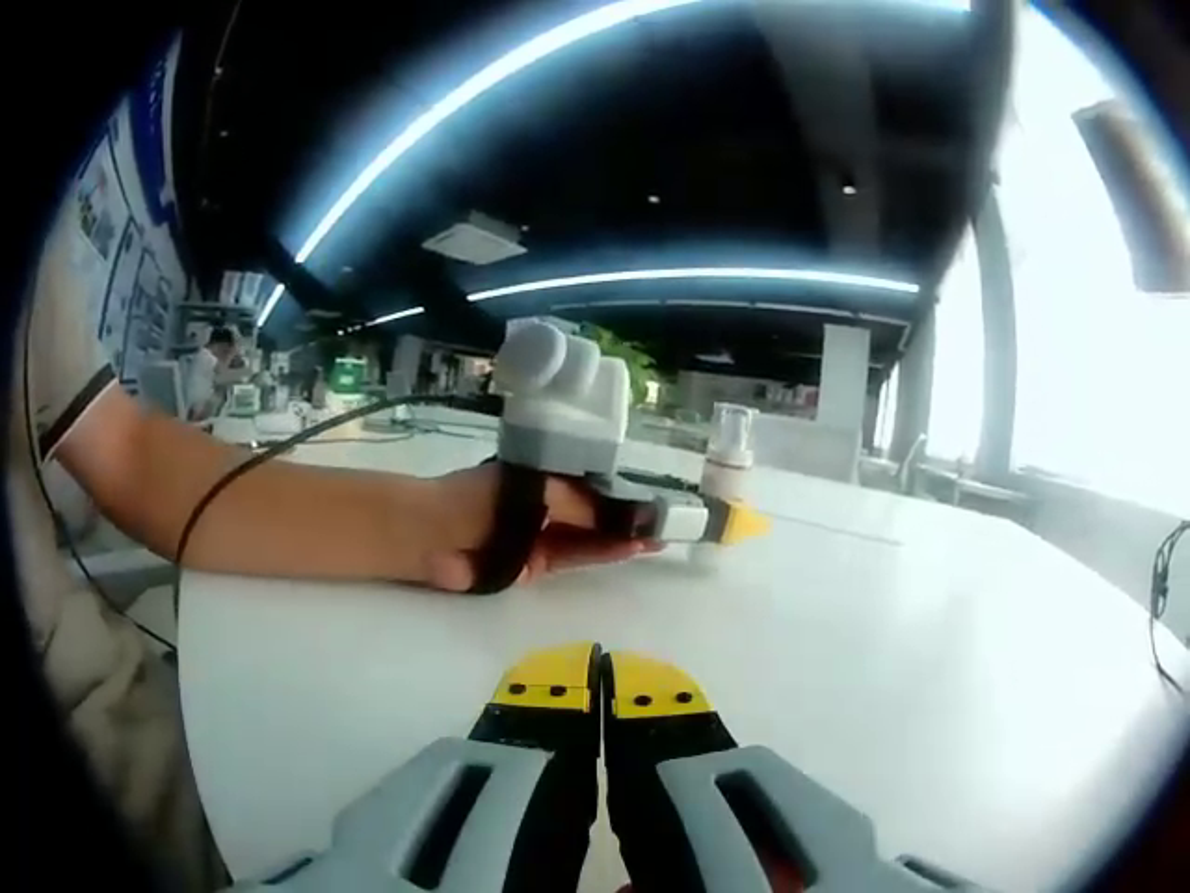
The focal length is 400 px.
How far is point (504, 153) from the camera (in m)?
2.21
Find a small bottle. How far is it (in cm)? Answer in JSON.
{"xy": [729, 447], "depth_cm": 26.5}
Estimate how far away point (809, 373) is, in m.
4.76
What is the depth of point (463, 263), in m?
3.97
